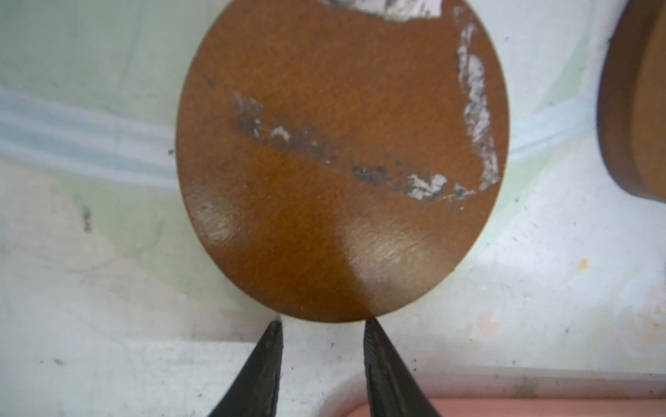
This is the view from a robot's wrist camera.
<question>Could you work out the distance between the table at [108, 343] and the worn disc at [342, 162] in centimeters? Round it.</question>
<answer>10 centimetres</answer>
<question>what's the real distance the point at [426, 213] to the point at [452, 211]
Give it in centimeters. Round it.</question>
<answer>1 centimetre</answer>
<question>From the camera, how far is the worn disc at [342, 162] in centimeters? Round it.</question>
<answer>7 centimetres</answer>
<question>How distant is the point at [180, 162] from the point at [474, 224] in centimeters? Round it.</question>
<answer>10 centimetres</answer>
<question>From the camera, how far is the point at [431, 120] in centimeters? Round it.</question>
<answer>8 centimetres</answer>
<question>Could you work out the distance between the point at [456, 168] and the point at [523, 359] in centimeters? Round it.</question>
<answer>12 centimetres</answer>
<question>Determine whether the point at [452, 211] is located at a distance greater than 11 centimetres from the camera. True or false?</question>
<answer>false</answer>
